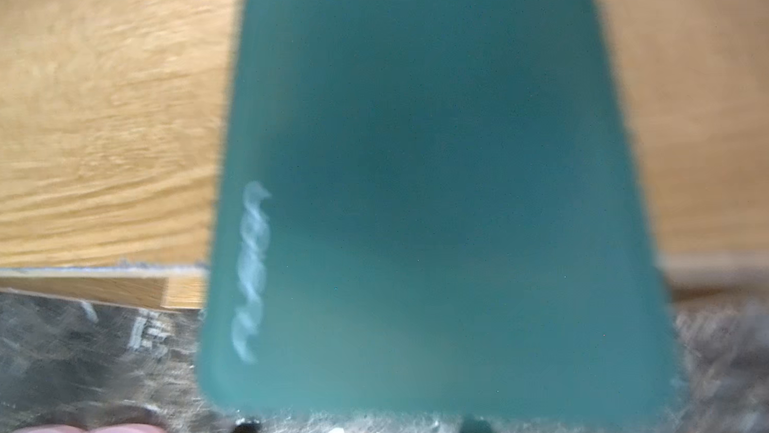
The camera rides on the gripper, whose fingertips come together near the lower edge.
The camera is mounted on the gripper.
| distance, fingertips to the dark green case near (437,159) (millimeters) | 71 |
